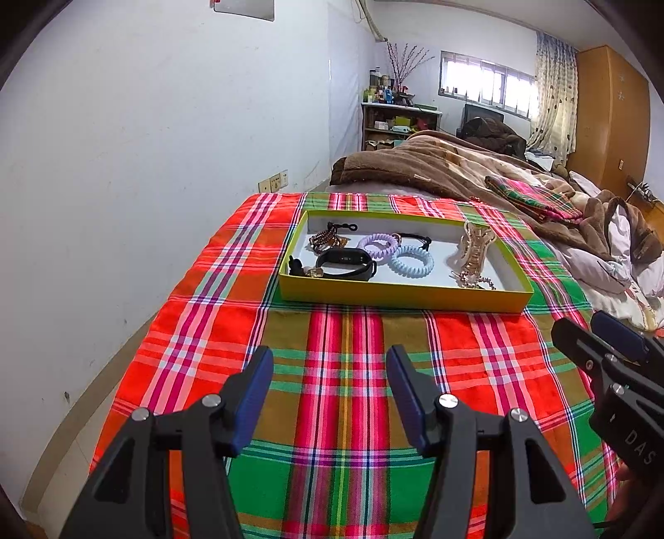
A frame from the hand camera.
[request] closer one? the spot at <283, 96> / the spot at <425, 359>
[reply] the spot at <425, 359>
[request] Is the spot at <448, 268> or is the spot at <424, 160> the farther one from the camera?
[reply] the spot at <424, 160>
[request] What's the distance from my viewpoint to the spot at <372, 366> (centimetres)?
[reply] about 20.1 cm
[request] Could you check if the spot at <342, 168> is closer to the camera than 93 cm? Reply YES or NO.
[reply] YES
[request] In three-dimensional space, how far apart are the spot at <283, 96> and the spot at <425, 359> (centimetres)?
[reply] about 136.0 cm
